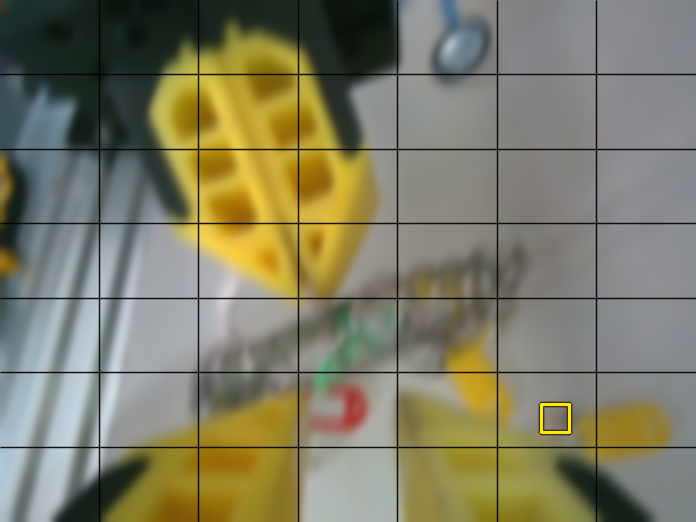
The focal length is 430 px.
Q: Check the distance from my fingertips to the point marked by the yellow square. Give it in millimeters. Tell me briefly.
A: The fingertips are 184 mm from the point marked by the yellow square.
